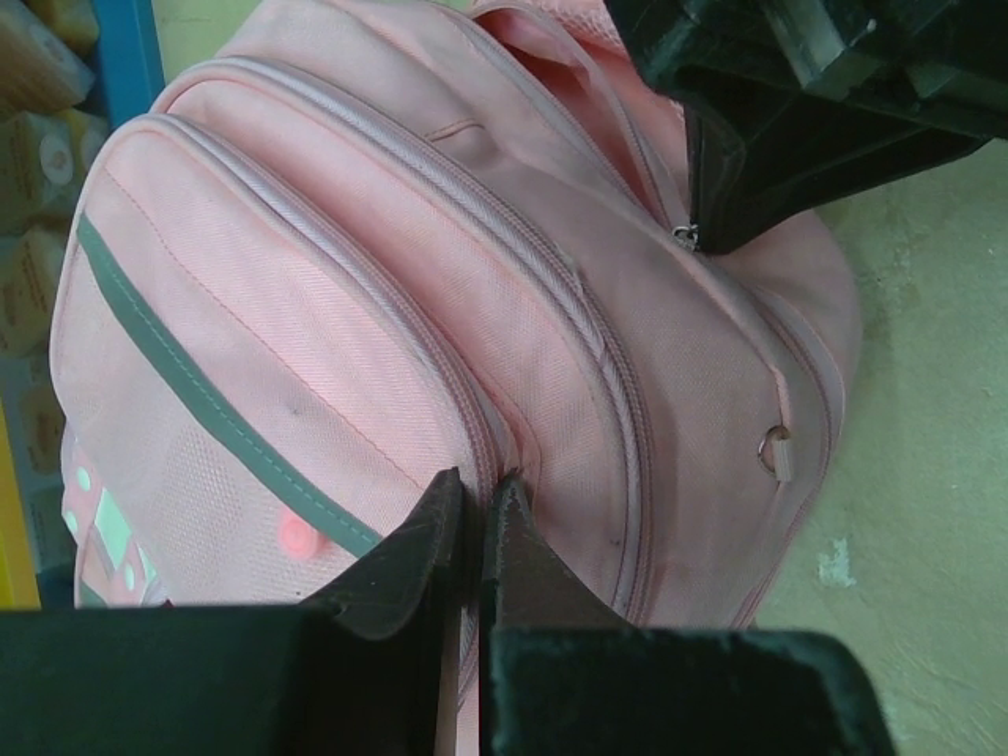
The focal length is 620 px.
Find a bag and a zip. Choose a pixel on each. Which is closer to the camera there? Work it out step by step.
Bag: at (375, 259), depth ≈ 16.1 cm
Zip: at (492, 48), depth ≈ 19.6 cm
Depths: 16.1 < 19.6
Answer: bag
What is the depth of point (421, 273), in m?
0.160
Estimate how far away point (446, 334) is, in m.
0.153
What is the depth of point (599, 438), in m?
0.146
